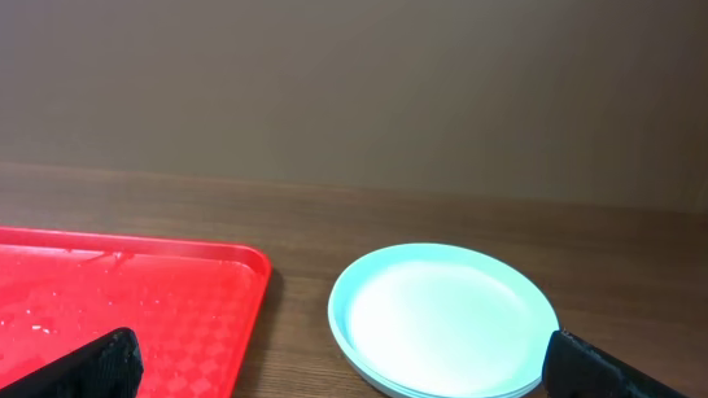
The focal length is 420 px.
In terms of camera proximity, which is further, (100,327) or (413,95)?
(413,95)

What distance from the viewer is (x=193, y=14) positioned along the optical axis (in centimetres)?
53.1

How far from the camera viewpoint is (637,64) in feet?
1.749

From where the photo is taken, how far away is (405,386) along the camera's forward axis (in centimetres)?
28.8

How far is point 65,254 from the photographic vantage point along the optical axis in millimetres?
424

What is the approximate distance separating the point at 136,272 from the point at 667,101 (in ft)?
2.192

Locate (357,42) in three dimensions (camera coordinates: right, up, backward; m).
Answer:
(0.004, 0.201, -0.538)

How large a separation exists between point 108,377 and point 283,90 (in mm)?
525

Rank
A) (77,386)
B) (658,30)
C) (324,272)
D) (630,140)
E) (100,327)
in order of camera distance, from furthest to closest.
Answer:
(630,140)
(658,30)
(324,272)
(100,327)
(77,386)

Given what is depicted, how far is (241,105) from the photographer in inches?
22.95

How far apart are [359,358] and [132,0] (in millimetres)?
519

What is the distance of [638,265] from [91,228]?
631 mm

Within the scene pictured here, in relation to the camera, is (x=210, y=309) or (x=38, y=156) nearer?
(x=210, y=309)

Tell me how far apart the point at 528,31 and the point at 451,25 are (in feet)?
0.311

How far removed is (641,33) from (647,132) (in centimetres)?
13.5

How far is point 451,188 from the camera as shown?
0.625 m

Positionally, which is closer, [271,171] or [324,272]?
[324,272]

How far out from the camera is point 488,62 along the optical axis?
0.541 m

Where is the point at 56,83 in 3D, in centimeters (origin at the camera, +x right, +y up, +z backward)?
(-42.4, 16.4, -58.1)

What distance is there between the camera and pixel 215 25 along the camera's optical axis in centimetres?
53.6

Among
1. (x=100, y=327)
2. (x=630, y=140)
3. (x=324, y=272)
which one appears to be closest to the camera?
(x=100, y=327)

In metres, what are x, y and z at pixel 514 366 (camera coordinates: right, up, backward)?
(0.122, -0.128, -0.324)

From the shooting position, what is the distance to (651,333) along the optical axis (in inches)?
15.09
